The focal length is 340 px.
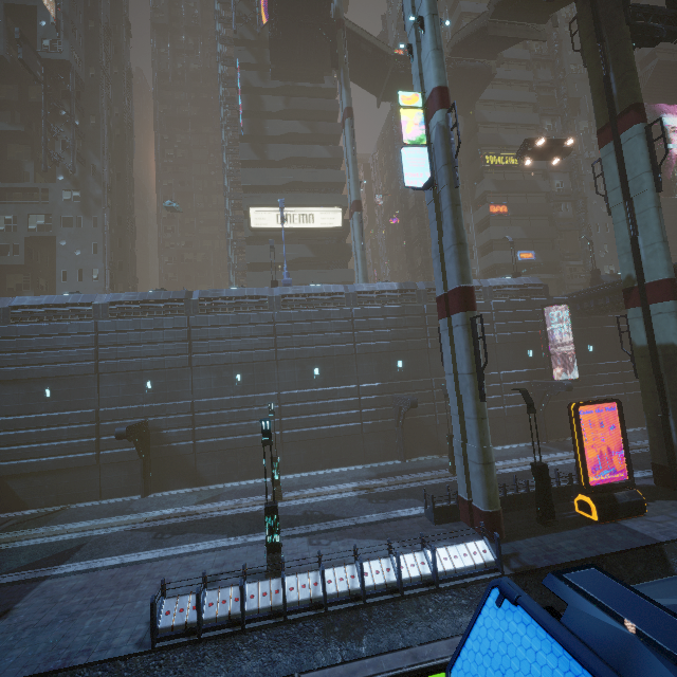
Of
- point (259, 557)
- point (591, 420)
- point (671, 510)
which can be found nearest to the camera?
point (259, 557)

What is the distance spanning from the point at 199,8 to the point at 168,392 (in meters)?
82.5

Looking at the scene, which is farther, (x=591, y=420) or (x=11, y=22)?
(x=11, y=22)

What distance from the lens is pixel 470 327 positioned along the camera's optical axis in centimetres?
1391

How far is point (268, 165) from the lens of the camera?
39656mm

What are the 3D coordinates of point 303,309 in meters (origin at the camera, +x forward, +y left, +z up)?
(26.17, 2.74, 2.25)

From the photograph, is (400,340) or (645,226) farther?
(400,340)

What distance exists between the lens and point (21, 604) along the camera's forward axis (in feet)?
38.6

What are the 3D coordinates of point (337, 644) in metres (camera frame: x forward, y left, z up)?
(9.70, 0.02, -8.78)

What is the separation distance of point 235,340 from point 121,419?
360 inches

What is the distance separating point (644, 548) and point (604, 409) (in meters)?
21.2

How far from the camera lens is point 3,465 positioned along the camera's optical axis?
21.4 meters

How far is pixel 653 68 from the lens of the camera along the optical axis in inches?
1822

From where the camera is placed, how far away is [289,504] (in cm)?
1889

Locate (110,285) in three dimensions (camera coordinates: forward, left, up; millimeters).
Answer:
(38750, 26096, 6115)

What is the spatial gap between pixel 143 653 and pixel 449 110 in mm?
21548

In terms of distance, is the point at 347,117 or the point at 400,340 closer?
the point at 400,340

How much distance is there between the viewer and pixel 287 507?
18453 mm

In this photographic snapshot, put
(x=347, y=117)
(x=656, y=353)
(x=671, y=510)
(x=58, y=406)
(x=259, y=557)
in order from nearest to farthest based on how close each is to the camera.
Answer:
(x=259, y=557), (x=671, y=510), (x=656, y=353), (x=58, y=406), (x=347, y=117)

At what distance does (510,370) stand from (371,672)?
25026 mm

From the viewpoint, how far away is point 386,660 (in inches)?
343

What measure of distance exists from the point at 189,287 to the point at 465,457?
59624 millimetres

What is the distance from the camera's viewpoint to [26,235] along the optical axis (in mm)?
36000
